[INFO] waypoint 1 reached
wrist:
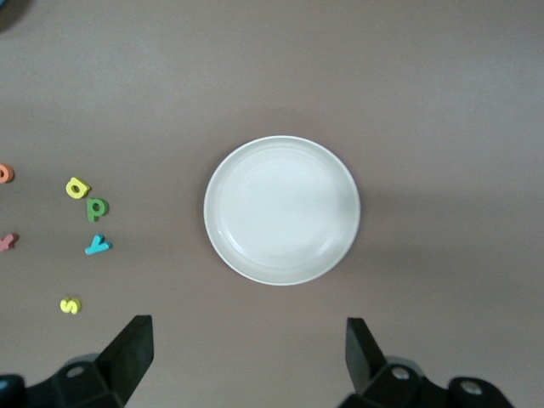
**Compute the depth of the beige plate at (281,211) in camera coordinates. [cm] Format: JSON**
{"answer_cm": 44.1}

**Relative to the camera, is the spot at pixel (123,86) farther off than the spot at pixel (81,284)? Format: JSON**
{"answer": false}

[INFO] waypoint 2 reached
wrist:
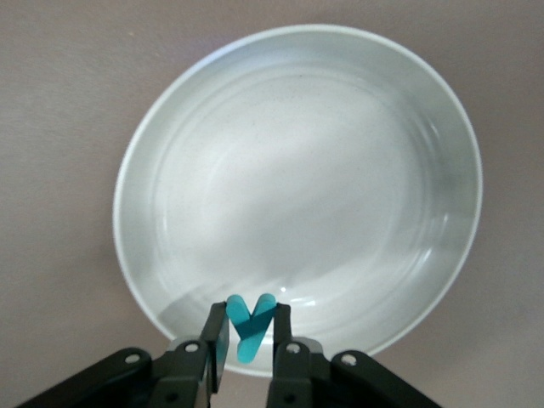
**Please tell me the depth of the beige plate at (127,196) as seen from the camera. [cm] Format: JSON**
{"answer_cm": 15.8}

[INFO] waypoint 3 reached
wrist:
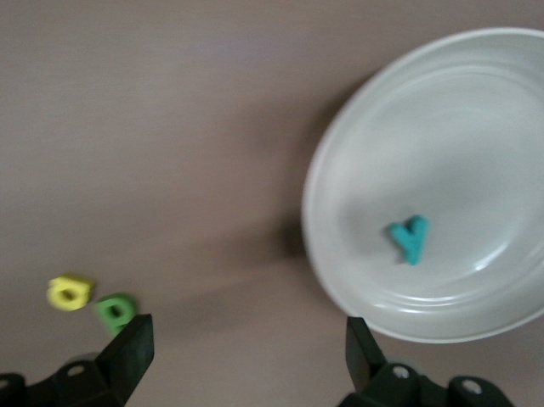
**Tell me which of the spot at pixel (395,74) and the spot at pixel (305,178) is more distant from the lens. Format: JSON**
{"answer": "spot at pixel (305,178)"}

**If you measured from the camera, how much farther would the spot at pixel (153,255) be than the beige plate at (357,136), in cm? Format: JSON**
{"answer_cm": 3.3}

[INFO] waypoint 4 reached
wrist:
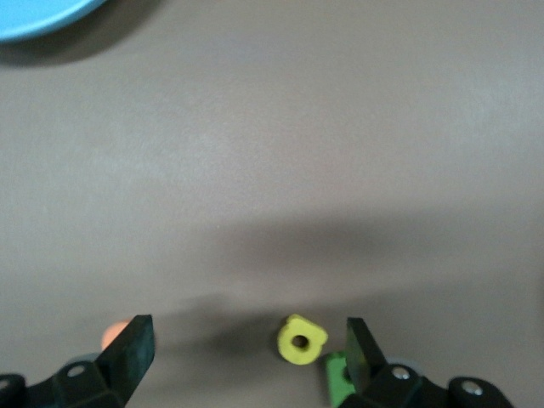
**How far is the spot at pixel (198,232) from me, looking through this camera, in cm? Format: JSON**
{"answer_cm": 19.3}

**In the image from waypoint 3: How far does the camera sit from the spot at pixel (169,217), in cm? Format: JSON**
{"answer_cm": 22.4}

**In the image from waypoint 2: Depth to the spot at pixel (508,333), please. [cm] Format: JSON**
{"answer_cm": 26.1}

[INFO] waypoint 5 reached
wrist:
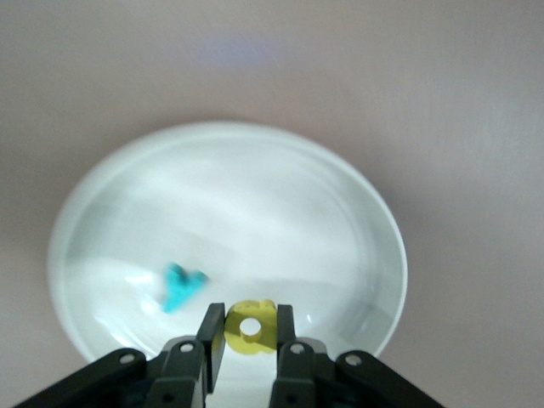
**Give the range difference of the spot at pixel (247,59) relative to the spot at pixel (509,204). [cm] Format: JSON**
{"answer_cm": -3.9}

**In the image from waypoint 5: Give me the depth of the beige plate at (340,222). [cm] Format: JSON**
{"answer_cm": 19.4}

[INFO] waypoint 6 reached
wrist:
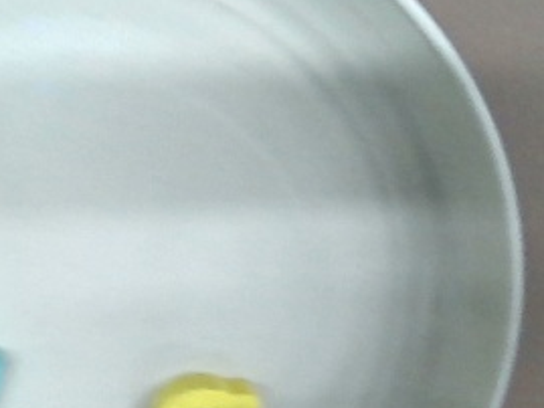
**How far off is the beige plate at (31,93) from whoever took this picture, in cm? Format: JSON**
{"answer_cm": 16.6}

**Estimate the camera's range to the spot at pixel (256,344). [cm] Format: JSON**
{"answer_cm": 19.4}

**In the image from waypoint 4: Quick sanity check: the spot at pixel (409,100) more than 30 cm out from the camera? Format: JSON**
{"answer": false}

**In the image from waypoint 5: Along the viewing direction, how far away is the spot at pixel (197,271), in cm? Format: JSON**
{"answer_cm": 20.4}

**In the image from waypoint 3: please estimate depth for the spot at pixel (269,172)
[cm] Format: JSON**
{"answer_cm": 21.4}

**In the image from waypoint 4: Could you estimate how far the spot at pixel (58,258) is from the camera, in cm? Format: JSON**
{"answer_cm": 19.0}

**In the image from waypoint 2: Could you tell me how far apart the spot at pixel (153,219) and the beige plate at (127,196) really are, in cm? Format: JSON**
{"answer_cm": 2.2}

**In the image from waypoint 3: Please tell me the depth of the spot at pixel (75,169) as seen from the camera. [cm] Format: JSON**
{"answer_cm": 21.3}

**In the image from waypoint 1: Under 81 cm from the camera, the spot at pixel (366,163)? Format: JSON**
{"answer": true}

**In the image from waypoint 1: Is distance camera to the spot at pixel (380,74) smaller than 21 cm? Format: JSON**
{"answer": false}

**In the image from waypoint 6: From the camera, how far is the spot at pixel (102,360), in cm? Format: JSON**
{"answer_cm": 18.5}

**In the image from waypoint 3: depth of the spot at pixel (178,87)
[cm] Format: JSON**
{"answer_cm": 19.7}

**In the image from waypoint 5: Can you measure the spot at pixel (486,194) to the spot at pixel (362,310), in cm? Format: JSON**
{"answer_cm": 10.5}

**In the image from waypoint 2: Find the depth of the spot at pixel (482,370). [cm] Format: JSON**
{"answer_cm": 27.1}

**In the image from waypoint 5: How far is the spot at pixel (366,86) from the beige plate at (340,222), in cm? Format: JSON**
{"answer_cm": 7.6}

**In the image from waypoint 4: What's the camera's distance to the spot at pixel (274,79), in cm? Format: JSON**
{"answer_cm": 19.3}

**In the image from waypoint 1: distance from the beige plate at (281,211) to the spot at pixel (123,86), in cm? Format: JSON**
{"answer_cm": 25.5}

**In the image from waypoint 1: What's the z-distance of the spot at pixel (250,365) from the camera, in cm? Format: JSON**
{"answer_cm": 50.3}

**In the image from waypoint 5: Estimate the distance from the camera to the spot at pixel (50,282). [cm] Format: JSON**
{"answer_cm": 20.7}

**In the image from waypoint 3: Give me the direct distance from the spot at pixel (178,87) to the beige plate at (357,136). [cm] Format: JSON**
{"answer_cm": 11.3}

